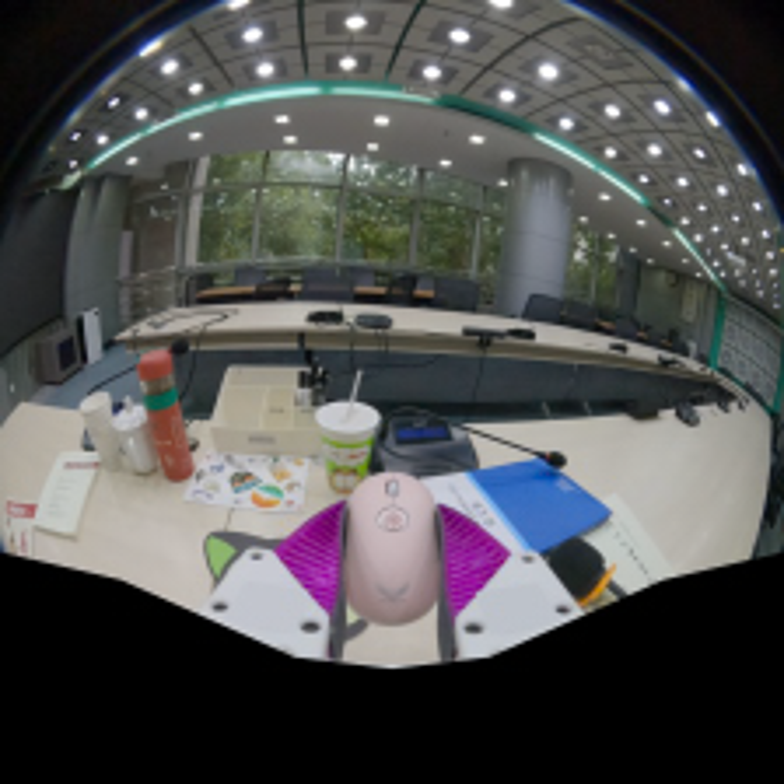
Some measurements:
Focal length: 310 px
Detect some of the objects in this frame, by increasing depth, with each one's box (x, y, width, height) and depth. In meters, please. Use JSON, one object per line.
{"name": "red thermos bottle", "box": [136, 350, 60, 133], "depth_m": 0.350}
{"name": "white cup with straw", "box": [315, 371, 67, 123], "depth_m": 0.406}
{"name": "blue folder", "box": [466, 458, 146, 95], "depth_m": 0.436}
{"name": "sticker sheet", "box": [186, 455, 122, 56], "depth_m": 0.456}
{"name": "black conference microphone", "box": [452, 424, 115, 45], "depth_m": 0.508}
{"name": "beige storage box", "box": [210, 368, 112, 87], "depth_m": 0.544}

